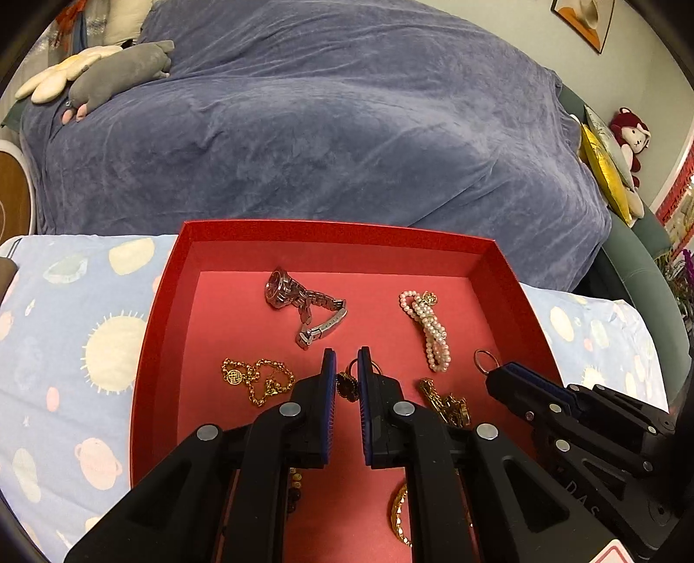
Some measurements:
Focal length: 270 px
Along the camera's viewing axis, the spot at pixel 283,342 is 167 millimetres out.
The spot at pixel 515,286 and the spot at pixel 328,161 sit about 486 millimetres from each other.
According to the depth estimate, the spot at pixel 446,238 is 194 millimetres from the camera.
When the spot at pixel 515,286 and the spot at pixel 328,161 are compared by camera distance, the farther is the spot at pixel 328,161.
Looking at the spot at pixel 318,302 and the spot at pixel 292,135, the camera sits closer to the spot at pixel 318,302.
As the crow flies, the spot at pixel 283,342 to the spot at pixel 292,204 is 494 millimetres.
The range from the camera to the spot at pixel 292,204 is 593 millimetres.
